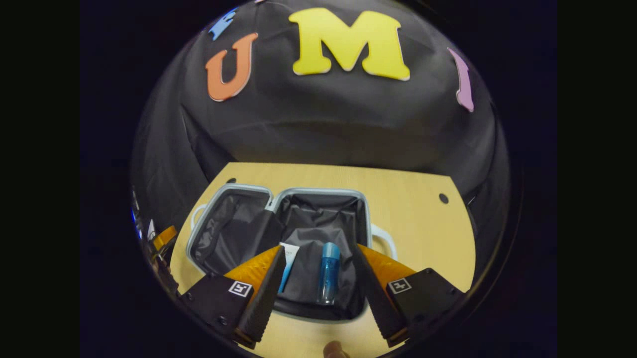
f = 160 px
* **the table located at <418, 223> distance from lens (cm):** 39.6
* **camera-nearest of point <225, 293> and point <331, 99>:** point <225, 293>
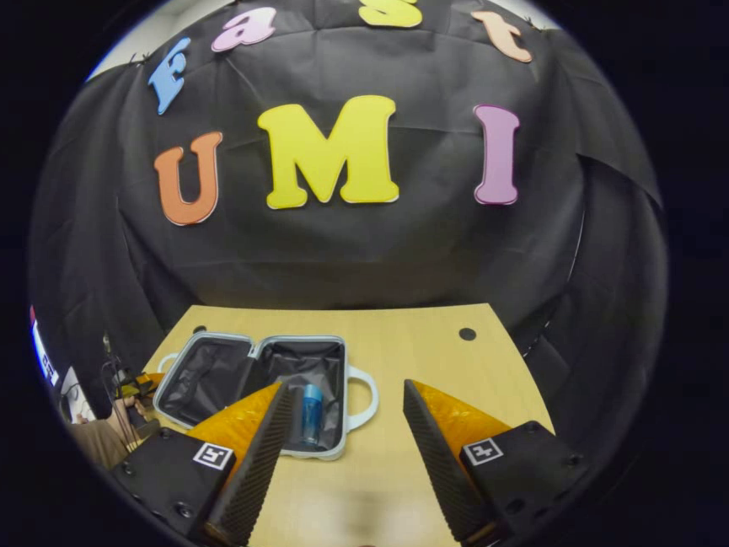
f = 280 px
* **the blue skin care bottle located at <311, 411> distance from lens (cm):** 47.3
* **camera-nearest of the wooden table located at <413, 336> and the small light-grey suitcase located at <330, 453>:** small light-grey suitcase
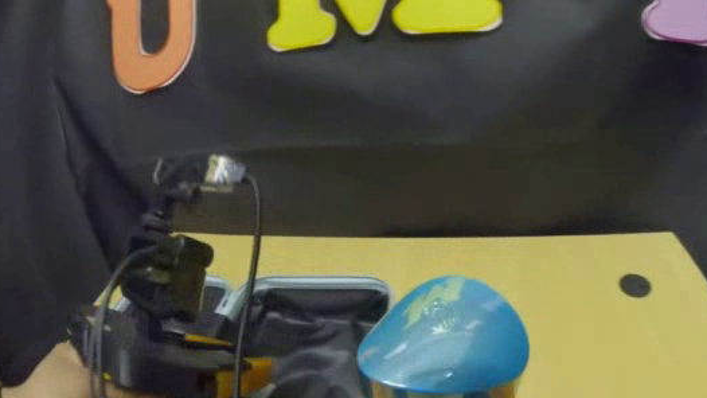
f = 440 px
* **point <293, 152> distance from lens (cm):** 79.1
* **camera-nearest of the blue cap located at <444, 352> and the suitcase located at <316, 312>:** blue cap
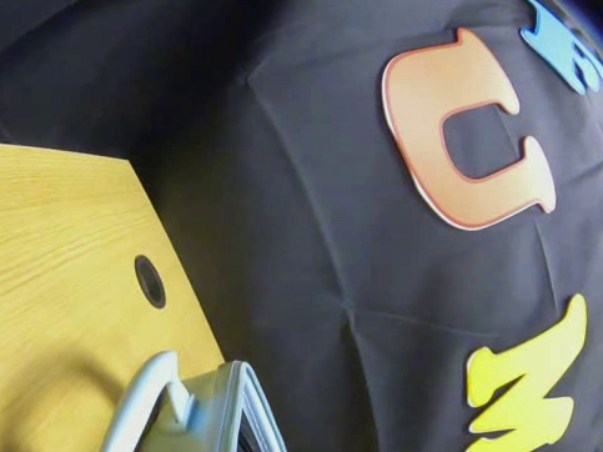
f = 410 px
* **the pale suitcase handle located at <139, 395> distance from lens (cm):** 12.1
